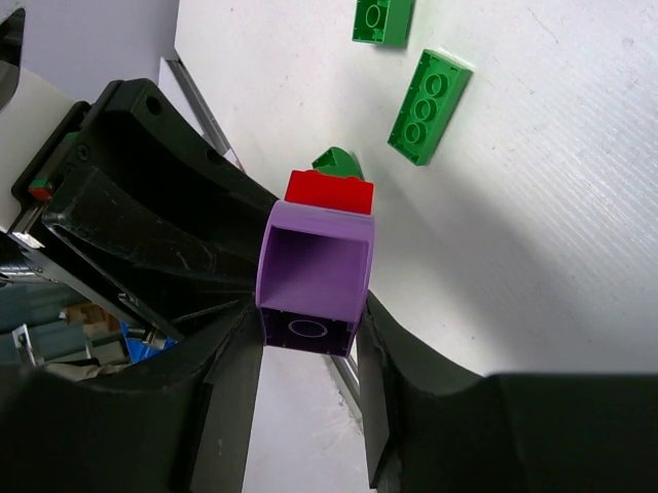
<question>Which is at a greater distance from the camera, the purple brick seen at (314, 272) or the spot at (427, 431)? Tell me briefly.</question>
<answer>Looks like the purple brick seen at (314, 272).</answer>
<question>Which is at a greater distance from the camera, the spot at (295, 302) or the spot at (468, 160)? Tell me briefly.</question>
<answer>Looks like the spot at (468, 160).</answer>
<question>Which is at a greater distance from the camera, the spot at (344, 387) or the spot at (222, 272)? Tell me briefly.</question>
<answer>Looks like the spot at (344, 387).</answer>
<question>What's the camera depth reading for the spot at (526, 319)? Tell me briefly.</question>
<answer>Estimated at 235 millimeters.</answer>
